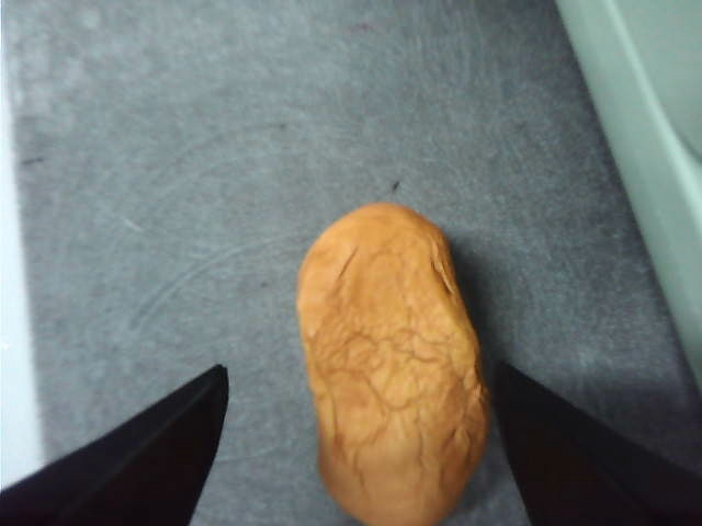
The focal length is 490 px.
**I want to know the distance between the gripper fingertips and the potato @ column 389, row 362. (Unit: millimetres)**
roughly 8 millimetres

